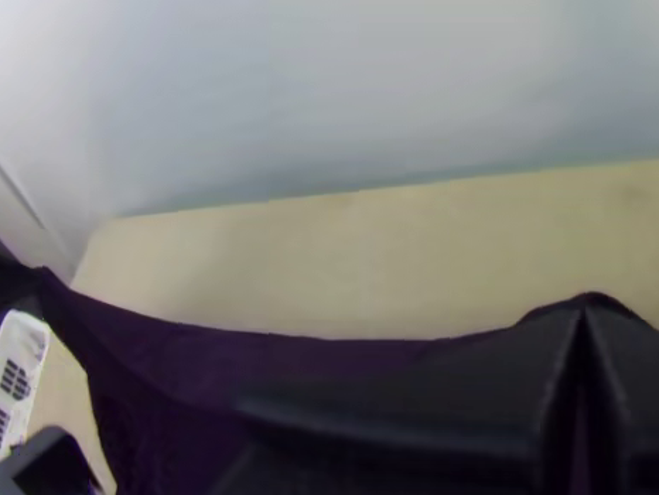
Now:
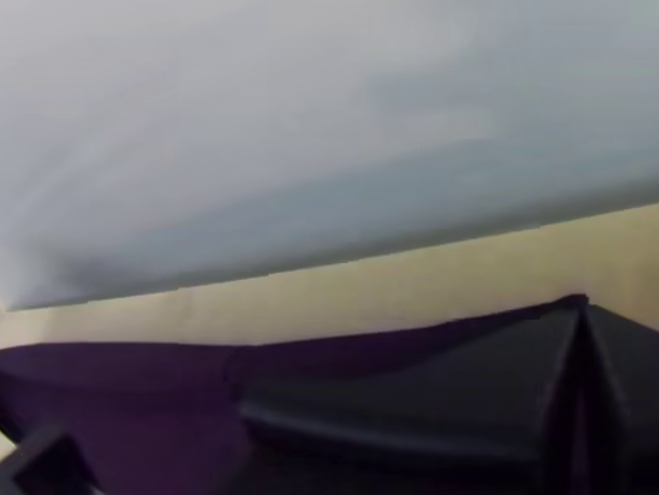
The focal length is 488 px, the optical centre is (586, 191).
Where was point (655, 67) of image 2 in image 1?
[635, 100]
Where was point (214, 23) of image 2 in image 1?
[435, 47]
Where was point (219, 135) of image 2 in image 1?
[413, 102]
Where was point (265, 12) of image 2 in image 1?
[462, 48]
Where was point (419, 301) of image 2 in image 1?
[510, 193]
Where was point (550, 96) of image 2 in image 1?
[585, 109]
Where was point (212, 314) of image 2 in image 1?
[377, 200]
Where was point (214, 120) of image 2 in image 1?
[413, 94]
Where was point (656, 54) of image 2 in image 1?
[636, 94]
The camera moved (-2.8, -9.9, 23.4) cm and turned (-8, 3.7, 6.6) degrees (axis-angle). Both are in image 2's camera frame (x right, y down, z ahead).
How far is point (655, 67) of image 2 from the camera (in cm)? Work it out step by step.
Match in image 1: (635, 100)
Lens distortion: small
Without the rotation = (635, 100) rotated by (8, -3.7, -6.6) degrees = (589, 24)
Shift in x = 589 − 655 = -66 px
Pixels from centre = 589 − 586 = 3 px
Depth = (focal length × move right − pixels from centre × move ahead) ÷ shift = (488 × (-2.8) − 3 × 23.4) ÷ (-66) = (-1366.4 − 70.2) ÷ (-66) = -1436.6 ÷ (-66) = 21.8 cm
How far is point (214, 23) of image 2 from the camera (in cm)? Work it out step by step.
Match in image 1: (435, 47)
Lens distortion: too large to triangulate
Depth by eye ≈ 14.5 cm
